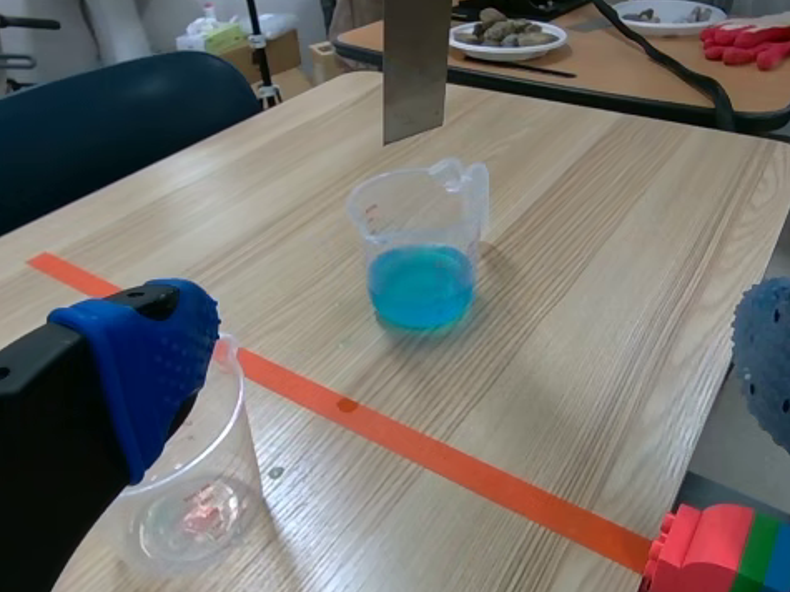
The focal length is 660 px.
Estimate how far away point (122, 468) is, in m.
0.090
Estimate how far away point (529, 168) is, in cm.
65.2
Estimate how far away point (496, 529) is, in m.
0.326
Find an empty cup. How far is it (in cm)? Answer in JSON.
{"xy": [203, 484], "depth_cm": 28.3}
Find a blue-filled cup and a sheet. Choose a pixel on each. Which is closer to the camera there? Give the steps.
Blue-filled cup: pixel (423, 245), depth ≈ 41.7 cm
Sheet: pixel (423, 0), depth ≈ 33.0 cm
Comparison: 33.0 < 41.7
Answer: sheet
